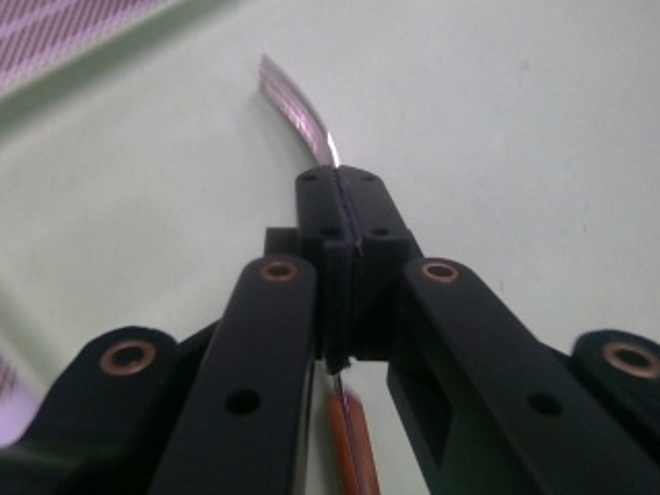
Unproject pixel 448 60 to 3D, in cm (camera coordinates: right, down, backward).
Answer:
(4.7, -7.4, -18.0)

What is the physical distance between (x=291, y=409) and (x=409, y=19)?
17.0 centimetres

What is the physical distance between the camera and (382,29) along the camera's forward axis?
17.1 cm

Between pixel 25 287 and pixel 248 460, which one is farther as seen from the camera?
pixel 25 287

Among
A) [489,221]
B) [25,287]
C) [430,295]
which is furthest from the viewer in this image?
[489,221]

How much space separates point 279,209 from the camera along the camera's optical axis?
0.145 meters

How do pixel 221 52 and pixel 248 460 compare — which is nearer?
pixel 248 460

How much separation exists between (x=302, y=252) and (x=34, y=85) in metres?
0.096

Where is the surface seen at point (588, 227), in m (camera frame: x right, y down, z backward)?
(0.105, -0.008, -0.189)

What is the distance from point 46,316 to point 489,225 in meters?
0.151

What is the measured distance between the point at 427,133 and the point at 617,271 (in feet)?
0.324

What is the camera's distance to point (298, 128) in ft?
0.500

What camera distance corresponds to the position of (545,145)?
0.189 metres

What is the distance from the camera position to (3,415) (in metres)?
0.113

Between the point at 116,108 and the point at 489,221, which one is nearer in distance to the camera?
the point at 116,108

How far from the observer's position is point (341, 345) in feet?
0.285

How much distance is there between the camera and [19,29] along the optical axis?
5.09 inches

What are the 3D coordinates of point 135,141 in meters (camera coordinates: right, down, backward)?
(-0.060, -0.033, -0.133)

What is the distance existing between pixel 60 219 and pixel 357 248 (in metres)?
0.091

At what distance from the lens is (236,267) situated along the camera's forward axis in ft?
0.450

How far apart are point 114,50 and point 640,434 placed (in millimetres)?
150

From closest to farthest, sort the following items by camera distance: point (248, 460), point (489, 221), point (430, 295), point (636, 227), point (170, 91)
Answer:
1. point (248, 460)
2. point (430, 295)
3. point (170, 91)
4. point (489, 221)
5. point (636, 227)

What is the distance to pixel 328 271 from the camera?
84 millimetres
